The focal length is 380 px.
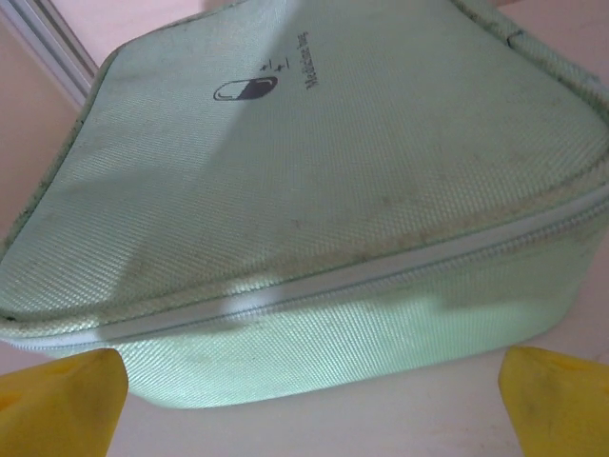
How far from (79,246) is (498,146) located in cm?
14.3

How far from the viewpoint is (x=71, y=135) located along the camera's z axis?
20.2cm

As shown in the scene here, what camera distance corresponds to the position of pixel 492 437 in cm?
13.9

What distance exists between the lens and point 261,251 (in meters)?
0.10

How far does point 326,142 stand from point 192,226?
2.09 inches

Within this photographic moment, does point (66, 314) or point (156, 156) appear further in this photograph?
point (156, 156)

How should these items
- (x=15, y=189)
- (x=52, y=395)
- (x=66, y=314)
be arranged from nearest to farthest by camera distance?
1. (x=52, y=395)
2. (x=66, y=314)
3. (x=15, y=189)

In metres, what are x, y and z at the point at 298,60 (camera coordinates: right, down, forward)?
(-0.003, -0.080, 0.178)

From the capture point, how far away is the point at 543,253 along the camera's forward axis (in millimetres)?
104

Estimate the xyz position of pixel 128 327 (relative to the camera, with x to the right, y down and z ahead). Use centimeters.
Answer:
(-5.3, 3.0, 11.1)

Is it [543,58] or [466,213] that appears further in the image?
[543,58]

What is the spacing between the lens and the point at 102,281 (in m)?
0.12

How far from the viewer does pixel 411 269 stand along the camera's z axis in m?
0.10

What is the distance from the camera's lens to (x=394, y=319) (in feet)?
0.40

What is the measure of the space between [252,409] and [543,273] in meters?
0.13

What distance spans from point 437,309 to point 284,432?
90 mm

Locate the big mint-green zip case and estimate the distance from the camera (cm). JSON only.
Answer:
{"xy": [304, 190], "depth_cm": 11.6}

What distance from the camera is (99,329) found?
0.11 meters
